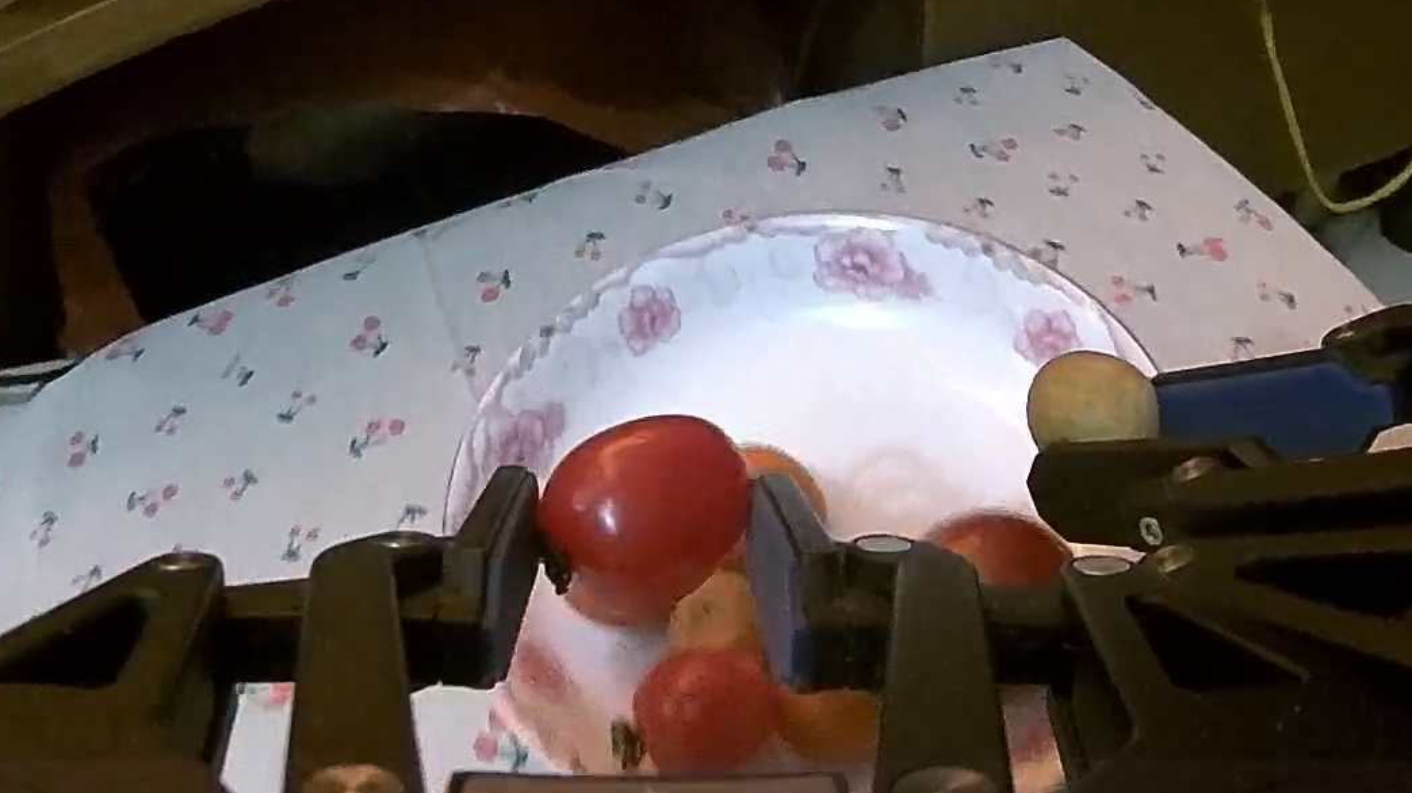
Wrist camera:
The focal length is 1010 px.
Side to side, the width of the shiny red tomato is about 3.4 centimetres.
